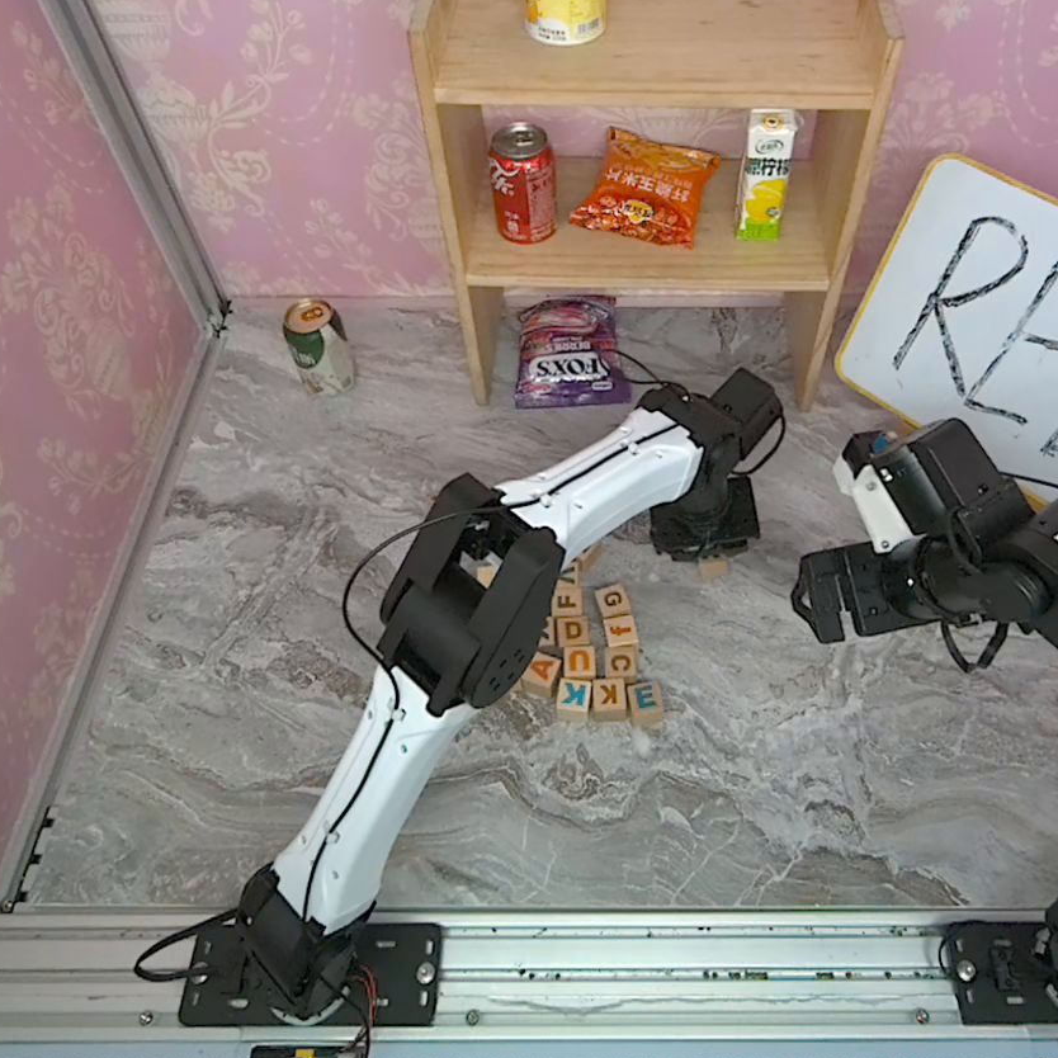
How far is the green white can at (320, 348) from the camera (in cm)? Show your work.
Edge pixels: (307, 297), (334, 398)
Real size: about 12.1 cm
Apparent size = sqrt((334 - 307)^2 + (398 - 297)^2) = 105 px
Focal length: about 940 px
Depth = focal length * real size / apparent size = 940 * 12.1 / 105 = 108.3 cm
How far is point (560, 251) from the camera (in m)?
0.99
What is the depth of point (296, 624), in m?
0.96
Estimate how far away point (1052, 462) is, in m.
0.96
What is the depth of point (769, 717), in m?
0.89
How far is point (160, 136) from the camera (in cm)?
107.1
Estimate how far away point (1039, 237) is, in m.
0.92
